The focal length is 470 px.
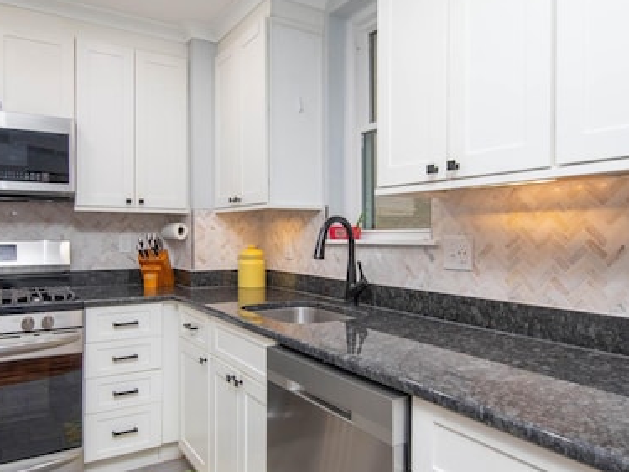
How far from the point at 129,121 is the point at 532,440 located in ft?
8.79

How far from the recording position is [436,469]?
3.35 ft

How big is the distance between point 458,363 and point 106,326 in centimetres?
185

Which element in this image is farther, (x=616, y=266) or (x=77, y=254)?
(x=77, y=254)

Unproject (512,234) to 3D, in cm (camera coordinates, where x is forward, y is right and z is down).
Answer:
(161, 66, 0)

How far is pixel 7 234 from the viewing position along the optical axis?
8.78 feet

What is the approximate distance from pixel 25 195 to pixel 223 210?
1.06m

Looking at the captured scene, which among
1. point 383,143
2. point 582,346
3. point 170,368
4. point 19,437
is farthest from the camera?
point 170,368

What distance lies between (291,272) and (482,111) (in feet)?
5.47

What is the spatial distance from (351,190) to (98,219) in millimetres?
1631

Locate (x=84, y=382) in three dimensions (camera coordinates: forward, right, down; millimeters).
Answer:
(2310, -1154, 735)

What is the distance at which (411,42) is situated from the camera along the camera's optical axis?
5.09ft

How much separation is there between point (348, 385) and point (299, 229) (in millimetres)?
1592

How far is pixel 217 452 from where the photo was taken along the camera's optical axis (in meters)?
2.07

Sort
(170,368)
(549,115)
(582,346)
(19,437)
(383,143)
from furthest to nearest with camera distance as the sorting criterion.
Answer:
(170,368) → (19,437) → (383,143) → (582,346) → (549,115)

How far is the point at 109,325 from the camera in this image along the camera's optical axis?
2379 millimetres

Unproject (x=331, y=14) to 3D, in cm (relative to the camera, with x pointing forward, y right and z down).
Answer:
(258, 8, -117)

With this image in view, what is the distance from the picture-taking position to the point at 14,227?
8.85ft

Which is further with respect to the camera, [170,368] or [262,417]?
[170,368]

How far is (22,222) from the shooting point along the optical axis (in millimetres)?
2728

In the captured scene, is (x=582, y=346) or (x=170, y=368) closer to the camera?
(x=582, y=346)

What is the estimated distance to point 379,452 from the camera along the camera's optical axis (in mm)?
1120

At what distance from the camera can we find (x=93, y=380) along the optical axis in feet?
7.66
